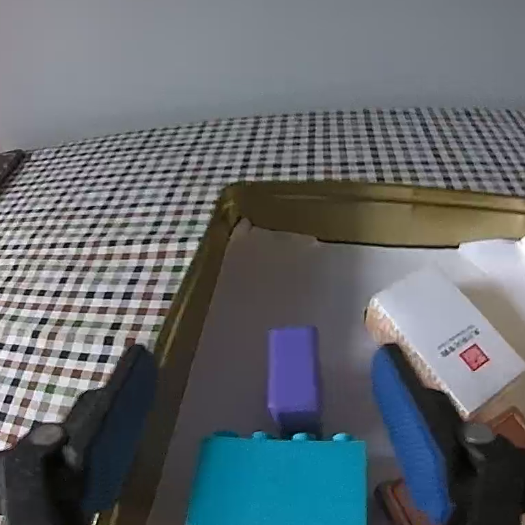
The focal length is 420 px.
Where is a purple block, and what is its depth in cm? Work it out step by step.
Position in the image: (293, 377)
Edges: (266, 384), (319, 381)
Span in the image = √((319 − 266)² + (384 − 381)²) = 53 px
Physical span ≈ 2.0 cm
Depth = focal length × physical span / span in the image = 420 × 2.0 / 53 = 15.8 cm
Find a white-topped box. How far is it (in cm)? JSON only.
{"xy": [452, 335], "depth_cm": 17.0}
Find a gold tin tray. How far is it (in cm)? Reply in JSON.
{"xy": [384, 205], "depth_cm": 23.3}
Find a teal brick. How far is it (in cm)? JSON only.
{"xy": [279, 489], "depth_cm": 12.7}
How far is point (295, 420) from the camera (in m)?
0.15
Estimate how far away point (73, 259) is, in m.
0.29
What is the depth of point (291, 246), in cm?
25.1
